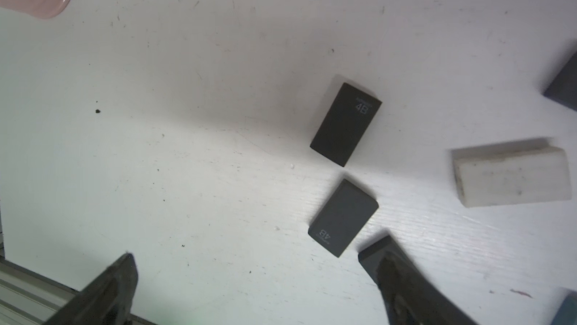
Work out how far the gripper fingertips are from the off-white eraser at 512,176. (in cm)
That's about 14.0 centimetres.
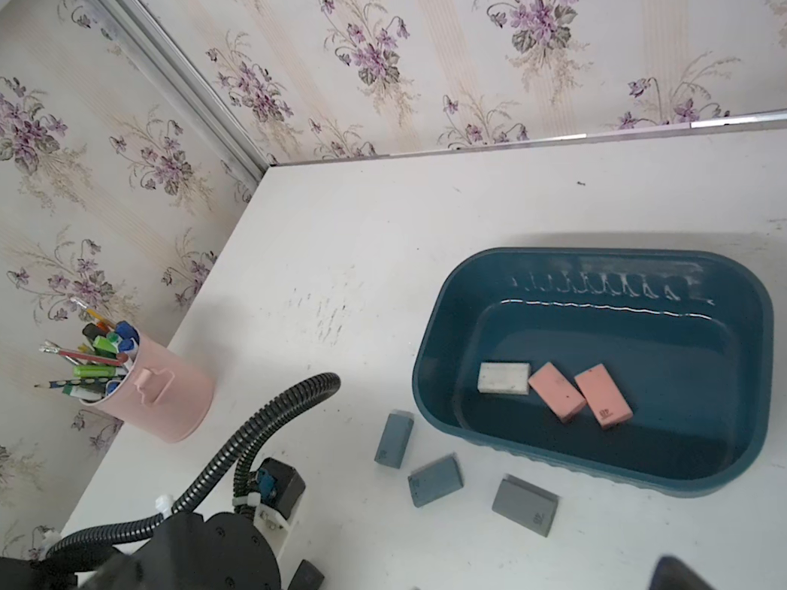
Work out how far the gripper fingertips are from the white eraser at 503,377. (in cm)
That's about 36.9 centimetres.
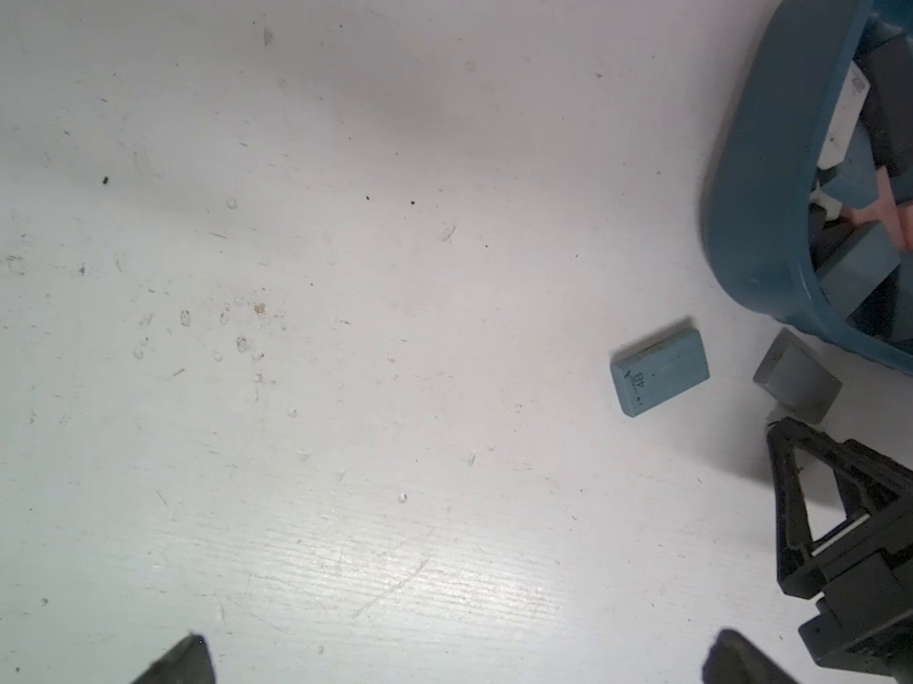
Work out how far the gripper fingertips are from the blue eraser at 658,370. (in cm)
That's about 17.5 centimetres.
